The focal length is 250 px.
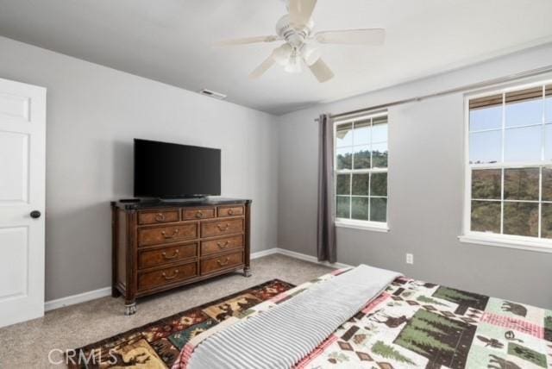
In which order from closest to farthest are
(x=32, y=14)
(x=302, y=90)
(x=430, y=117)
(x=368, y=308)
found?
1. (x=368, y=308)
2. (x=32, y=14)
3. (x=430, y=117)
4. (x=302, y=90)

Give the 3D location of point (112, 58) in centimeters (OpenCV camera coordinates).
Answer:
(-167, -129, 259)

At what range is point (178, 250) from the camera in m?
2.76

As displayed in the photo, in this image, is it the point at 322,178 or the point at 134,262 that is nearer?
the point at 134,262

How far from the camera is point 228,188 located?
4012 mm

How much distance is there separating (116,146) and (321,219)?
2830 millimetres

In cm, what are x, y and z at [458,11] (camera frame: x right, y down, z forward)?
(135, -128, 187)

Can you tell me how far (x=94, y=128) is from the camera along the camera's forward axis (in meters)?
2.73

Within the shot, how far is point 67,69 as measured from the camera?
256 centimetres

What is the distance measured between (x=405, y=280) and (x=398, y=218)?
1.51 metres

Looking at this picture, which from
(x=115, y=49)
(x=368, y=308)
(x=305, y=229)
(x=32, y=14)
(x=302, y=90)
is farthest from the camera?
(x=305, y=229)

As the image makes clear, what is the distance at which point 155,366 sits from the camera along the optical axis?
1.69m

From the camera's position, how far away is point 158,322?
87.3 inches

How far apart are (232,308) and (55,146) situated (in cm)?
238

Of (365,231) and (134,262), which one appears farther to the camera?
(365,231)

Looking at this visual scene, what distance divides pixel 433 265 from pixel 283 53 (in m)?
2.78

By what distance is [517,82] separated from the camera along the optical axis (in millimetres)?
2438

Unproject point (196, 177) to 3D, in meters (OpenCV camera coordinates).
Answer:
(-1.04, -0.10, 3.28)

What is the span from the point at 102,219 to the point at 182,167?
102 centimetres

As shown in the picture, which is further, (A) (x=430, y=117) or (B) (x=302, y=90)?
(B) (x=302, y=90)

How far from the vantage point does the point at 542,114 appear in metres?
2.40

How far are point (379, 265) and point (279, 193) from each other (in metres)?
2.06

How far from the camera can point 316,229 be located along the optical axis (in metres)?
4.06
